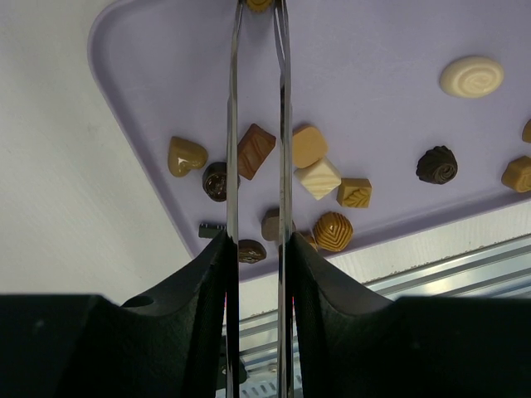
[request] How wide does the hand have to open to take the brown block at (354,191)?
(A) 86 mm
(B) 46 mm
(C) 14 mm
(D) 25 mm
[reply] D
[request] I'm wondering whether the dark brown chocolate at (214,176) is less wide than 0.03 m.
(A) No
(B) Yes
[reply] B
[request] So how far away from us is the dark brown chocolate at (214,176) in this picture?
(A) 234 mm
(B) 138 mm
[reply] A
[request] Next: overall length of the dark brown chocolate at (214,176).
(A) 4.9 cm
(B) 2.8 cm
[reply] B
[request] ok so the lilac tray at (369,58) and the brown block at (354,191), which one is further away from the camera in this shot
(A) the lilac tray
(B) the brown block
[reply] B
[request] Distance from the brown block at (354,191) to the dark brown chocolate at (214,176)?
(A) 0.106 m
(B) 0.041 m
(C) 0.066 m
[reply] A
